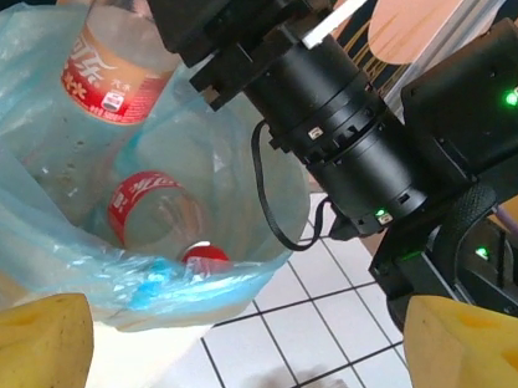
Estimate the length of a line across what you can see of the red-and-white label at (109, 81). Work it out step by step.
True size: about 5.8 cm
Endpoints: (67, 58), (153, 106)
Apparent size = sqrt((153 - 67)^2 + (106 - 58)^2) = 98 px
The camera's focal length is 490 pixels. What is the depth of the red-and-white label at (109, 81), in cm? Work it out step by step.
Depth = focal length * true size / apparent size = 490 * 5.8 / 98 = 29.0 cm
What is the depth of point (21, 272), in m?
0.225
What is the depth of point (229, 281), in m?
0.268
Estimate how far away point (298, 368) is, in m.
0.615
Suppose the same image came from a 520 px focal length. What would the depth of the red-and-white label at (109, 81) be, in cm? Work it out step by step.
Depth = focal length * true size / apparent size = 520 * 5.8 / 98 = 30.8 cm
